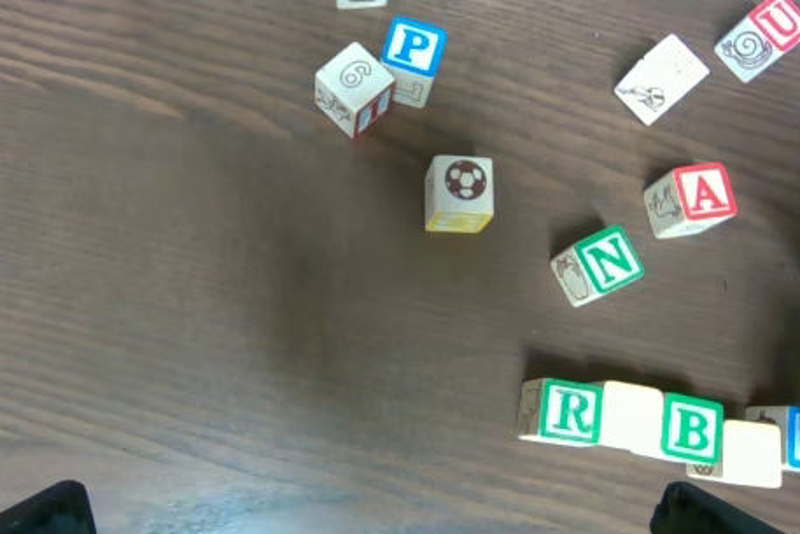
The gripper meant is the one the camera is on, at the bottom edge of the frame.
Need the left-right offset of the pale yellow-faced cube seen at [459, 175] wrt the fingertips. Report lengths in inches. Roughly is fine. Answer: right 2 inches
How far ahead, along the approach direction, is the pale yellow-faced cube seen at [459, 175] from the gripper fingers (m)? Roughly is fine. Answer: 0.21 metres
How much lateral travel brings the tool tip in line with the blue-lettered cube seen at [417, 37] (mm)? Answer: right 26 millimetres
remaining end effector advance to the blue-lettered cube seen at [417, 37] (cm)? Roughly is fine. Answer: 26 centimetres
